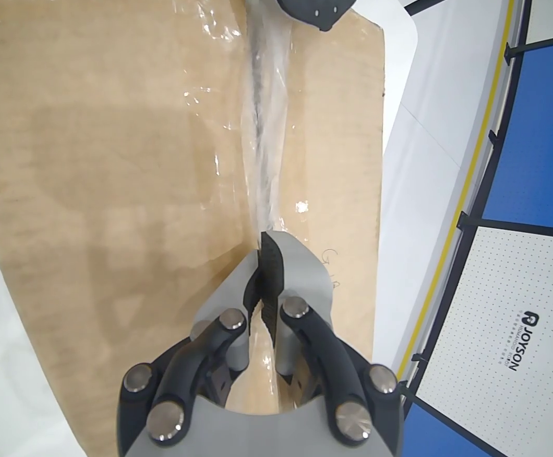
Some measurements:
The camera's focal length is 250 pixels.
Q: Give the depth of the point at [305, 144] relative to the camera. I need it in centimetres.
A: 16.7 centimetres
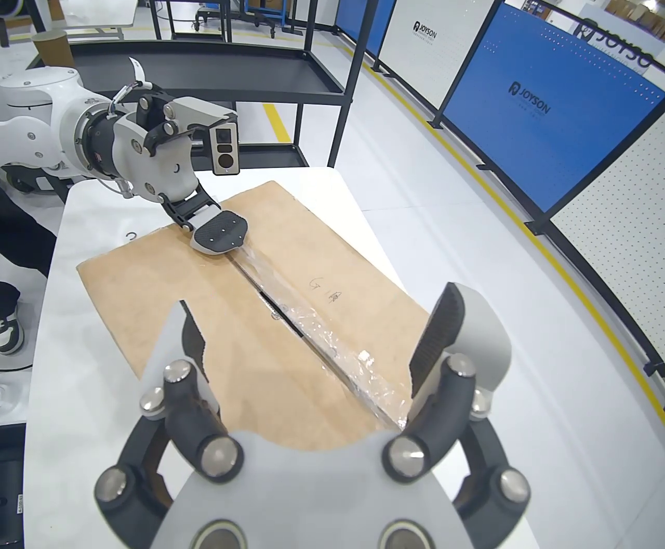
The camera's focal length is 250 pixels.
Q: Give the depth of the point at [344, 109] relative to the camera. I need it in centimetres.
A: 68.9 centimetres
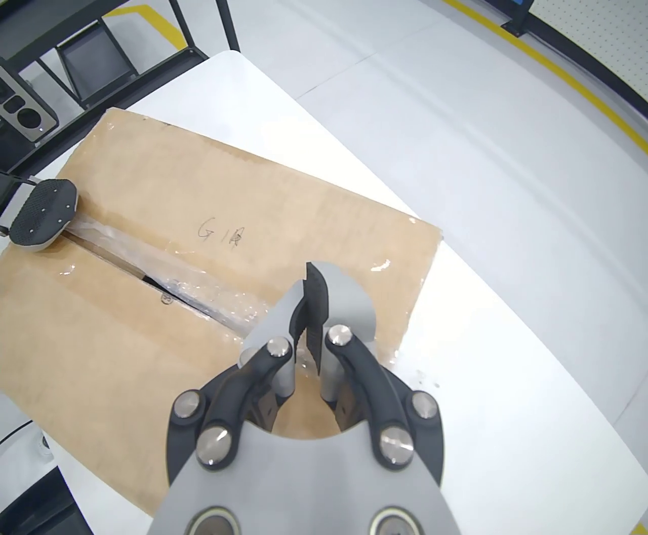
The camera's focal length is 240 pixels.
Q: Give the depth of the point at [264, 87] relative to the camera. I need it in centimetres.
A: 42.0 centimetres
